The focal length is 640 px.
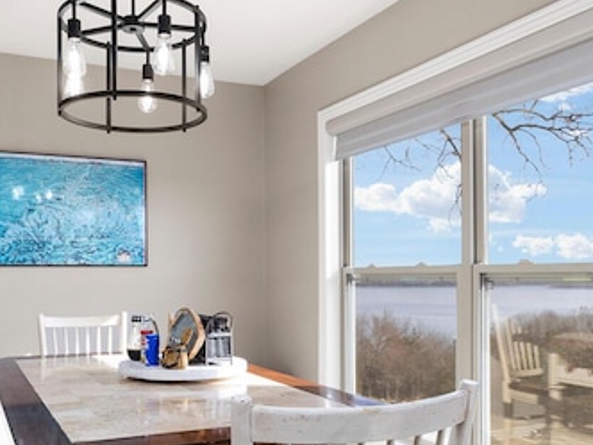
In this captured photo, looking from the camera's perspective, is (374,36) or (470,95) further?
(374,36)

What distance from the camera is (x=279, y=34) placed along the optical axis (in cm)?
342

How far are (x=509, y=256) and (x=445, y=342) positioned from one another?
19.8 inches

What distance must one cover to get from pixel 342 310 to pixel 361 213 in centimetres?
53

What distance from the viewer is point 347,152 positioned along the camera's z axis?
3.39 m

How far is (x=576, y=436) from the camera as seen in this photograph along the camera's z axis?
2268mm

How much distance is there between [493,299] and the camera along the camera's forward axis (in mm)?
2634

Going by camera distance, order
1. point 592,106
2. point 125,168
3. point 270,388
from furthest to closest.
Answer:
1. point 125,168
2. point 592,106
3. point 270,388

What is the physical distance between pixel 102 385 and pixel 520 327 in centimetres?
156

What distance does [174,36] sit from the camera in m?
3.21

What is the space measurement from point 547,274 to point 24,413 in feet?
5.97

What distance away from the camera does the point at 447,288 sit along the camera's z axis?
2.84 meters

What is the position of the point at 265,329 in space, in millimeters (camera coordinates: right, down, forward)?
(-205, 687, 4053)

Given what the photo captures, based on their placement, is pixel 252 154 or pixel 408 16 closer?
pixel 408 16

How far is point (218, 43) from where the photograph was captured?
3.50 metres

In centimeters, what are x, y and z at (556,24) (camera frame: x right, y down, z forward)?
(85, -65, 232)

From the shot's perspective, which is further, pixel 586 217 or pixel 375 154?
pixel 375 154

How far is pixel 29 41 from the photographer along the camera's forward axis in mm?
3342

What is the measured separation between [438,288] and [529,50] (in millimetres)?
1024

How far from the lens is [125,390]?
189 cm

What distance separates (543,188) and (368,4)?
1209 millimetres

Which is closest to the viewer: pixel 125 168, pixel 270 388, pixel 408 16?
pixel 270 388

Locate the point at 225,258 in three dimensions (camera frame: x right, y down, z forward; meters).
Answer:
(-0.45, 0.23, 4.01)
